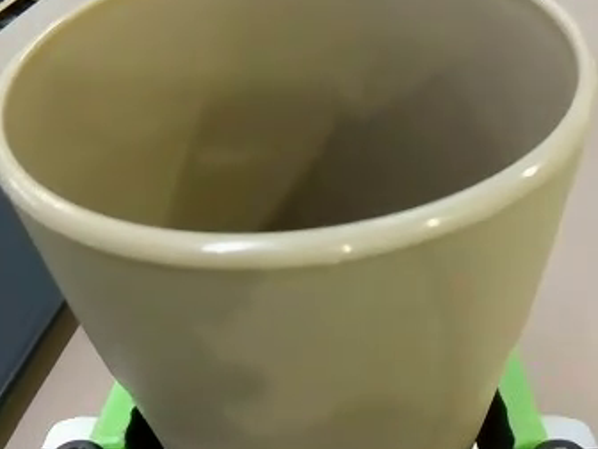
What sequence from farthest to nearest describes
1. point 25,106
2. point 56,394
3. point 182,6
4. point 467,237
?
point 56,394 > point 182,6 > point 25,106 > point 467,237

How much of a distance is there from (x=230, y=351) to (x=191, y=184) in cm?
6.2

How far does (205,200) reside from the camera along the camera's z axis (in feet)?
0.419

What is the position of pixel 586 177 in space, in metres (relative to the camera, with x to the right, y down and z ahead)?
(0.137, -0.021, 0.287)

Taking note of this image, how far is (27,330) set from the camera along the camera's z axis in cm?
27.1

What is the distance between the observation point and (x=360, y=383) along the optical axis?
0.233ft

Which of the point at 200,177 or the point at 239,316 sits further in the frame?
the point at 200,177

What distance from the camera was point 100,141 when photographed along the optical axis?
4.03 inches

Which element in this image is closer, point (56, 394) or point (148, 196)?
point (148, 196)

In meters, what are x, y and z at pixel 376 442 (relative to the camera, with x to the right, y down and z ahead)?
(0.010, 0.029, 0.083)

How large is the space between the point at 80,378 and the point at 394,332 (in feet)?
0.701

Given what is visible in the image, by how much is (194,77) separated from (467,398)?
7.2cm

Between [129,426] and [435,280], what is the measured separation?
72 mm

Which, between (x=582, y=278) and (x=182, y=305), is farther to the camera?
(x=582, y=278)

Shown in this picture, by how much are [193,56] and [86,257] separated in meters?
0.060

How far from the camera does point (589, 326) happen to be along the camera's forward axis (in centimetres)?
22.7

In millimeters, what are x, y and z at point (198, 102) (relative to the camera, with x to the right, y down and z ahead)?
(-19, -22, 117)

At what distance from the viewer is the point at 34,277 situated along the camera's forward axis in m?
0.297

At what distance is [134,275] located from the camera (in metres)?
0.061

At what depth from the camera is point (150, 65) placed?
10.7 centimetres

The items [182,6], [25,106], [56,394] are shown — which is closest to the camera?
[25,106]

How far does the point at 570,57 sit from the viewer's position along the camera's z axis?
76 mm
